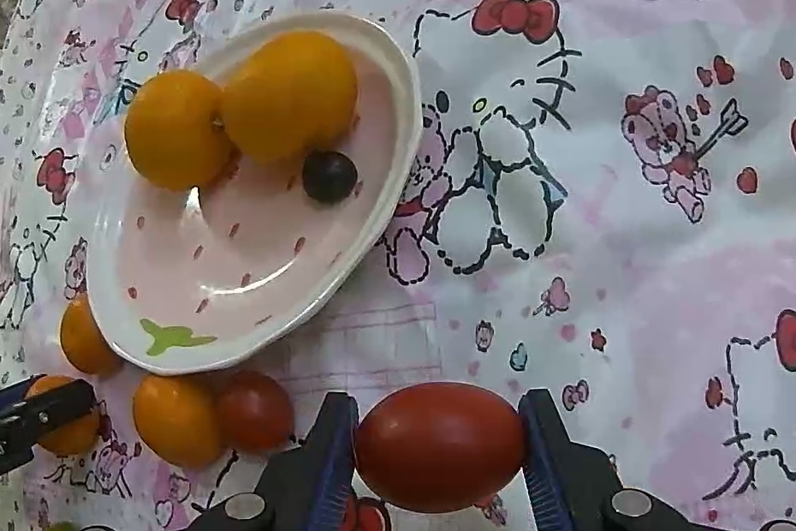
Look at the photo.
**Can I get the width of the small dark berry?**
2.5 cm

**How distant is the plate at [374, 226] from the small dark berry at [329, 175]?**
5.1 cm

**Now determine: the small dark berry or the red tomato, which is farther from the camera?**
the small dark berry

